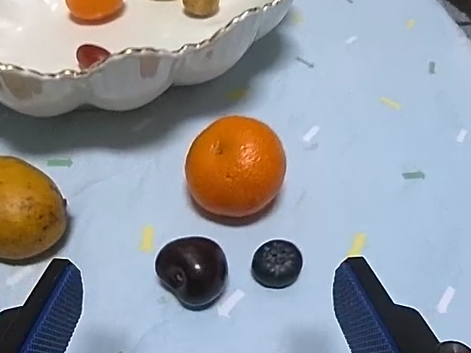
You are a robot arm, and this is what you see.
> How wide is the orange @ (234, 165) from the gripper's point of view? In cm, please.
4.4
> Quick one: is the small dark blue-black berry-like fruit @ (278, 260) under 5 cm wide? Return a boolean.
True
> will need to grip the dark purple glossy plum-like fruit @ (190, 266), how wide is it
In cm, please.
2.9
